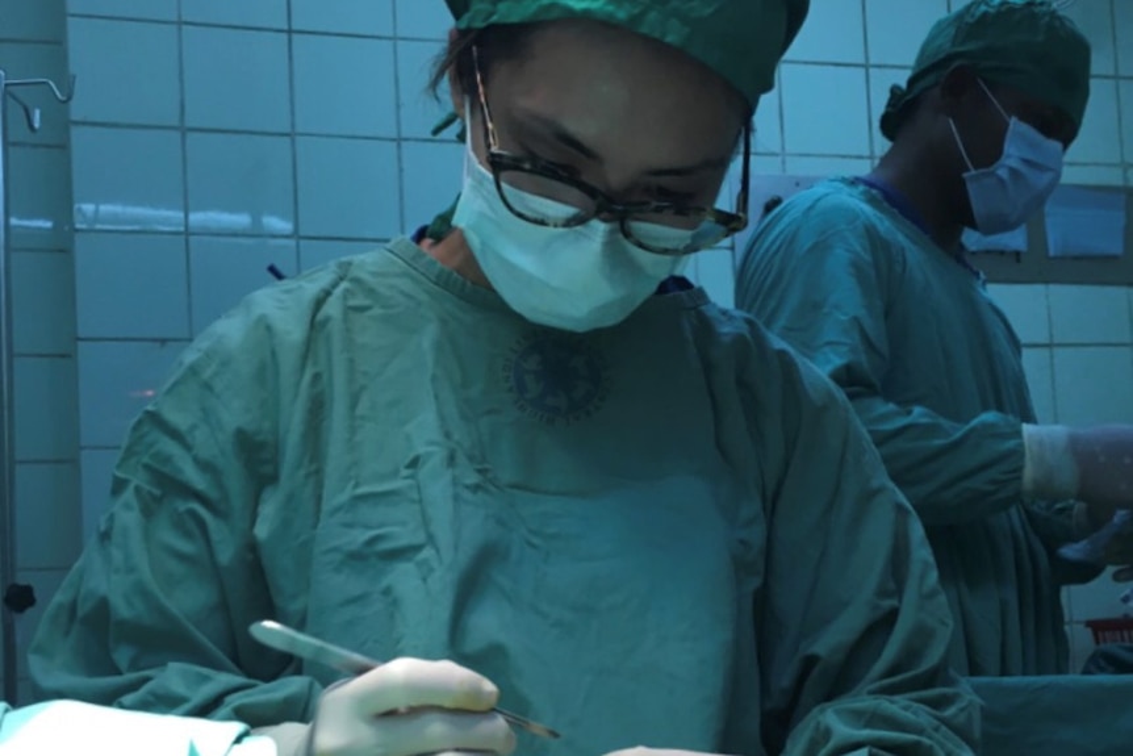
1. Is the face mask on assistant located at column 1012, row 176 farther from the camera than the eyeglasses located at column 590, row 203?
yes
2. Which one is less deep in the scene, the surgical scalpel located at column 351, row 661 or the glasses lens located at column 674, row 233?
surgical scalpel
3. How far does the camera sit from pixel column 600, row 13 in m? A rough figure will do. Leave out the unit.
1.13
4. i need the depth for the surgical mask located at column 560, row 259
Measure in m. A rough figure will do. Leave out the unit.
1.17
